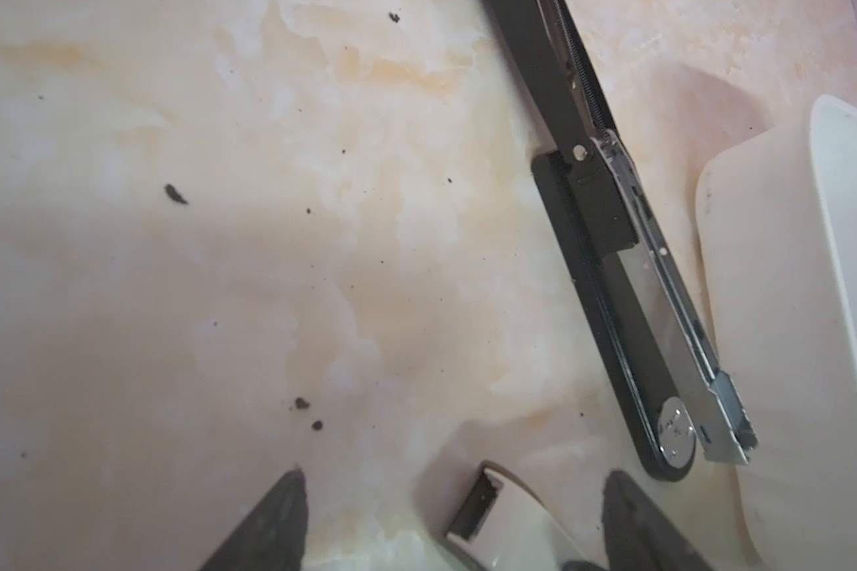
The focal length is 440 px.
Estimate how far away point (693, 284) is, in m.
0.250
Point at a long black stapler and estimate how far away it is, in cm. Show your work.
Pixel: (672, 385)
Edge pixels: (534, 177), (620, 141)
Apparent size = sqrt((620 - 534)**2 + (177 - 141)**2) = 93 px
True size ~ 3.7 cm
Distance from the camera = focal length * true size / apparent size = 440 * 3.7 / 93 = 17.5 cm
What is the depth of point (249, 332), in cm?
12.3
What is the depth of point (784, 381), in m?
0.208
